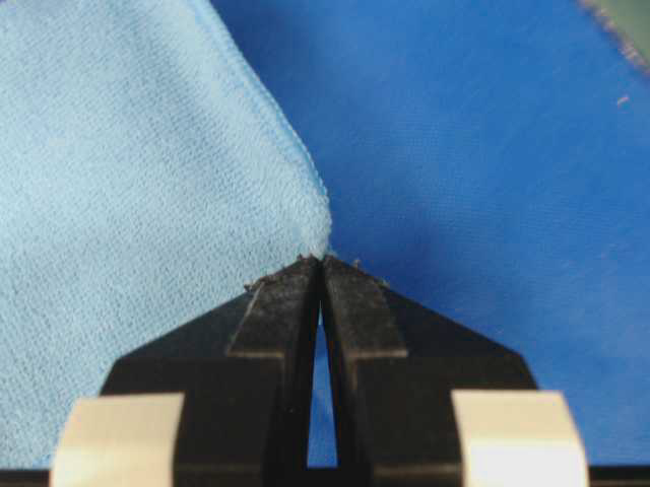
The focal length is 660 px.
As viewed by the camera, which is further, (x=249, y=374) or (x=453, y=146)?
(x=453, y=146)

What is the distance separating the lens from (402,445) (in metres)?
0.076

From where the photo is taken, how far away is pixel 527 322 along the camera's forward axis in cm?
20.4

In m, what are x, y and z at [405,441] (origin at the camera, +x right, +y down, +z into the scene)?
(0.010, 0.022, 0.076)

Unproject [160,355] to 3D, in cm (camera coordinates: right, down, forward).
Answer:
(-2.2, 1.4, 8.9)

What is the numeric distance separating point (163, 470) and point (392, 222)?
14.7 centimetres

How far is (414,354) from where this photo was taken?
0.292ft

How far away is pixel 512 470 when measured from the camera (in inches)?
2.98

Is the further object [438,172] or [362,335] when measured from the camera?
[438,172]

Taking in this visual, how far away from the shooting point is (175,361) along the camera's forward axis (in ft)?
0.284

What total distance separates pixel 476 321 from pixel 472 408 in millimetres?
130

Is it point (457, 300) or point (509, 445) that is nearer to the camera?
point (509, 445)

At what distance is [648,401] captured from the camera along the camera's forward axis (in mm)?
196

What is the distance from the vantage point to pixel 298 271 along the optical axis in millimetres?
145

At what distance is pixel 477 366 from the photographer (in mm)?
84

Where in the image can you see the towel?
(152, 162)

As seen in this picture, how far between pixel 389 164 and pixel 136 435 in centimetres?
15.6

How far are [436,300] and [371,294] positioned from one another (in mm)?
88
